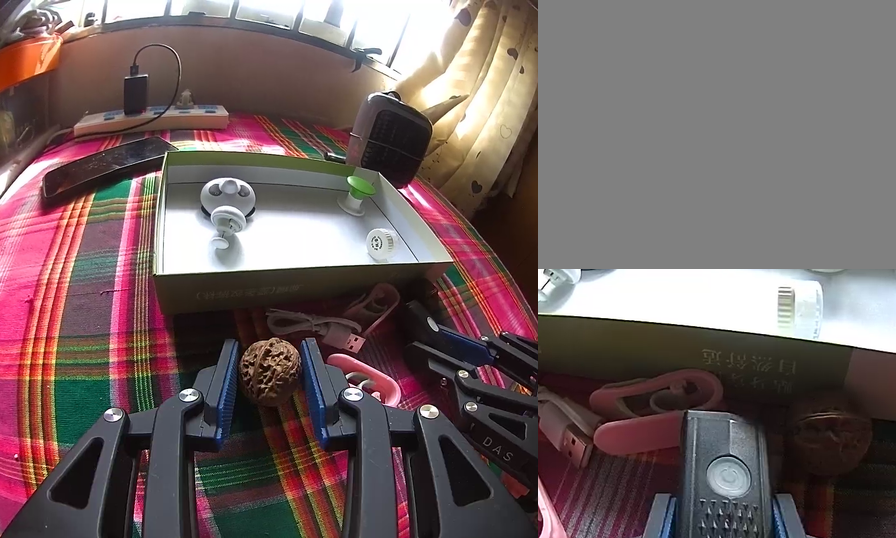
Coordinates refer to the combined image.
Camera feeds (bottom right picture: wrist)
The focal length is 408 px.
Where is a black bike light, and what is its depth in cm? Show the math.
Location: (727, 523)
Opposite edges: (676, 518), (772, 520)
Apparent size = √((772 − 676)² + (520 − 518)²) = 96 px
Real size ≈ 2.6 cm
Depth = focal length × real size ÷ apparent size = 408 × 2.6 ÷ 96 = 11.0 cm
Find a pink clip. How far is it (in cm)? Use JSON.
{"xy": [656, 407], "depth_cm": 14.2}
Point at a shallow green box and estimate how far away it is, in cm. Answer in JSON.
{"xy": [696, 351], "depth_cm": 13.8}
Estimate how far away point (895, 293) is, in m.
0.195
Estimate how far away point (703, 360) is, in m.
0.141
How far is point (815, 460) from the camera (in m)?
0.123
